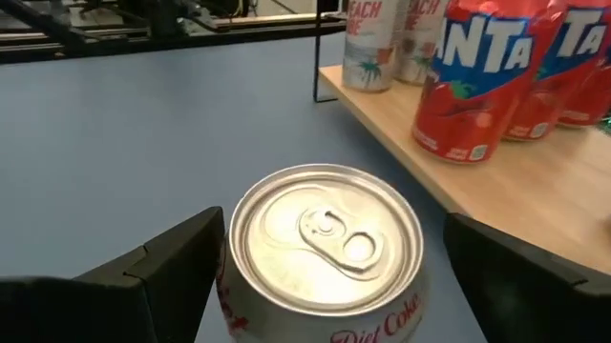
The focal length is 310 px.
> Say how the jaws should travel, in their own frame, to arrive at the tall can located at (x=423, y=39).
[a] 11 cm to the left, 7 cm up, 25 cm forward
[b] 11 cm to the right, 7 cm up, 25 cm forward
[c] 11 cm to the left, 7 cm down, 25 cm forward
[d] 11 cm to the right, 7 cm down, 25 cm forward
[b]
> How far should the hand move laterally to line up with the red can located at (x=497, y=33)?
[a] 10 cm to the left
[b] 10 cm to the right
[b]
> Depth reading at the red can located at (x=497, y=33)?
[a] 76 cm
[b] 17 cm
[c] 36 cm
[b]
> you need to point at the red can located at (x=497, y=33) - up or down in your camera picture?
[a] up
[b] down
[a]
